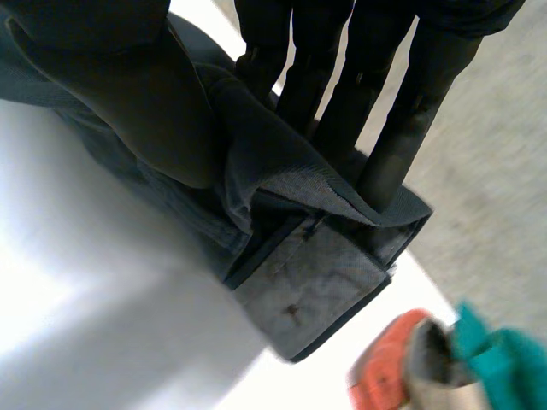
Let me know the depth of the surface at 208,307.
29.5 cm.
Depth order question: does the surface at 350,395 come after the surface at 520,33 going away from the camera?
No.
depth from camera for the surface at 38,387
19.1 cm.
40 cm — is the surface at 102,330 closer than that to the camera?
Yes.
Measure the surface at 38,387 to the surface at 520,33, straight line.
71.8 cm.
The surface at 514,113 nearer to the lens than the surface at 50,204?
No.
